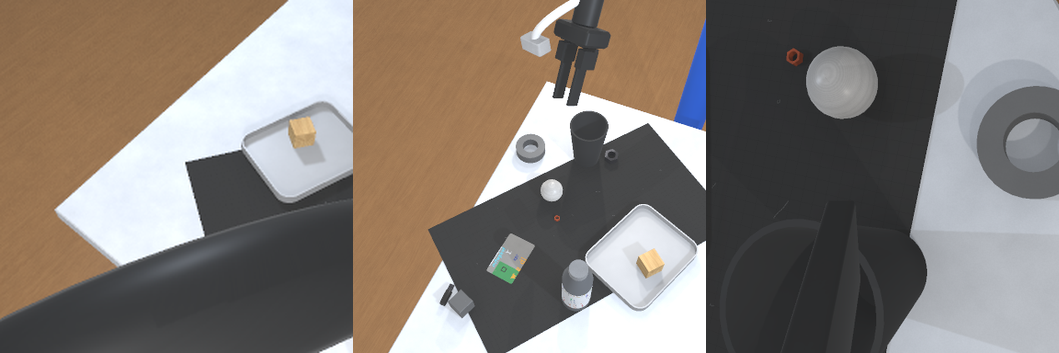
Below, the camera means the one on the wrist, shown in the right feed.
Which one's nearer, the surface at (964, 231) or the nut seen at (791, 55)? the surface at (964, 231)
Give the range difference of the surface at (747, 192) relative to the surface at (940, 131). roughly 45 millimetres
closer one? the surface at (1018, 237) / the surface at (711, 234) the surface at (1018, 237)
